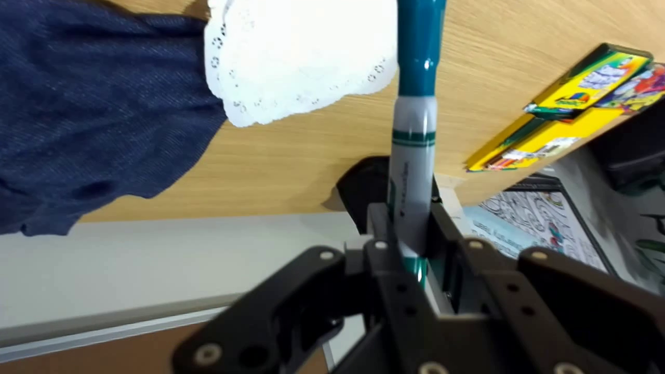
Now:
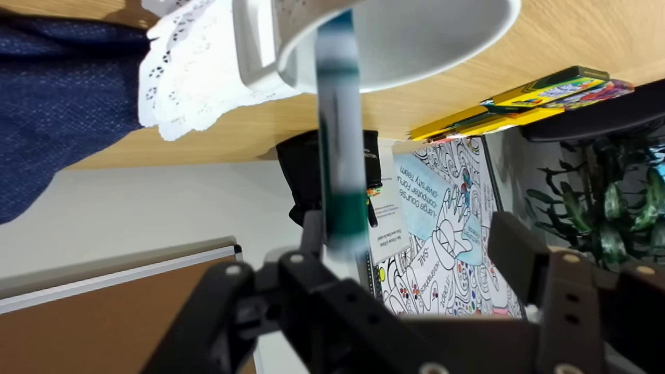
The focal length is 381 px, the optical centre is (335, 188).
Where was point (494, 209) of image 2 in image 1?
[600, 265]
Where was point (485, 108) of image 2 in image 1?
[532, 115]
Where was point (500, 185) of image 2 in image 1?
[600, 240]
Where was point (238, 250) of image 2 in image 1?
hidden
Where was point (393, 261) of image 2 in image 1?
hidden
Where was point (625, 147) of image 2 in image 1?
out of view
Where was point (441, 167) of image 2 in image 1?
[520, 221]
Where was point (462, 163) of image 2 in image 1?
[545, 217]
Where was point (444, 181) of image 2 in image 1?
[528, 235]
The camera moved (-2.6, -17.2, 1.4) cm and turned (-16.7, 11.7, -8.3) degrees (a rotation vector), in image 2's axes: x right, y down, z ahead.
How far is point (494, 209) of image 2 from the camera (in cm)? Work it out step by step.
Same point in image 1: (600, 265)
Lens distortion: small
With the camera's turn undone = (600, 265) rotated by (16.7, -11.7, 8.3) degrees = (488, 178)
Parallax in y = 178 - 209 = -31 px
Pixels from centre = 178 - 188 = -10 px
Depth = (focal length · move down - pixels from centre · move ahead) / parallax = (381 · (-17.2) - (-10) · 1.4) / (-31) = (-6553.2 - (-14)) / (-31) = -6539.2 / (-31) = 210.9 cm
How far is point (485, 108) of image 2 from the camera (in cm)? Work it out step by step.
Same point in image 1: (532, 115)
Lens distortion: small
With the camera's turn undone = (532, 115) rotated by (16.7, -11.7, 8.3) degrees = (470, 27)
Parallax in y = 27 - 108 = -81 px
Pixels from centre = 27 - 188 = -161 px
Depth = (focal length · move down - pixels from centre · move ahead) / parallax = (381 · (-17.2) - (-161) · 1.4) / (-81) = (-6553.2 - (-225.4)) / (-81) = -6327.8 / (-81) = 78.1 cm
